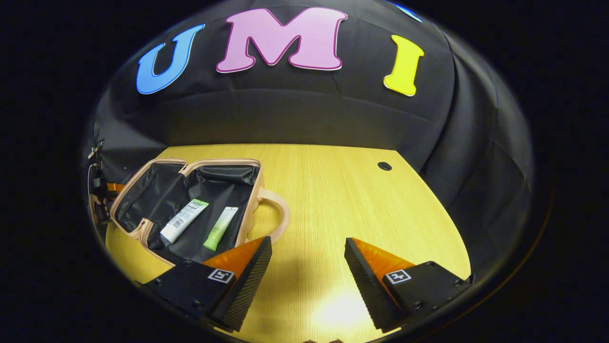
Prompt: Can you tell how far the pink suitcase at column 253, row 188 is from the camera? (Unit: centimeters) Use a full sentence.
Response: The camera is separated from the pink suitcase at column 253, row 188 by 28.1 cm.

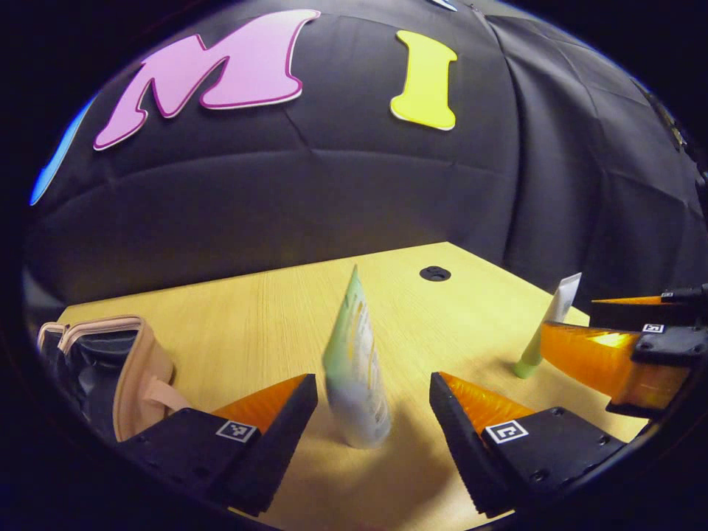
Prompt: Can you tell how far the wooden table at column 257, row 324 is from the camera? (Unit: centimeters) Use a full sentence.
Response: The camera is separated from the wooden table at column 257, row 324 by 28.5 cm.

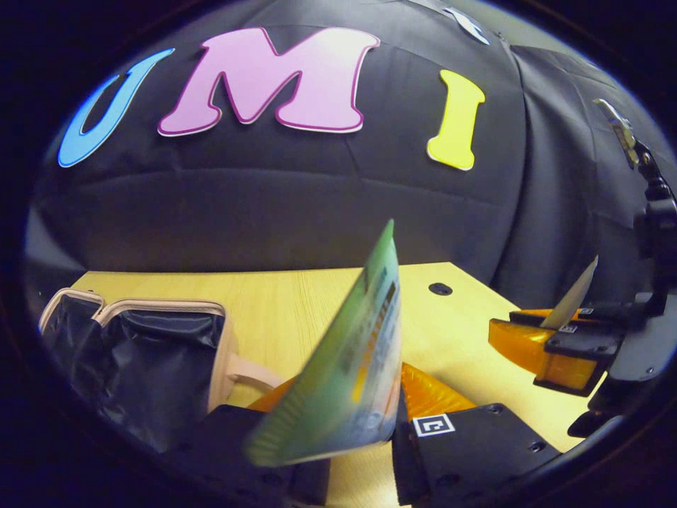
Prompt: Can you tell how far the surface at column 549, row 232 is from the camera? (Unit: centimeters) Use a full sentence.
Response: The camera is separated from the surface at column 549, row 232 by 48.2 cm.

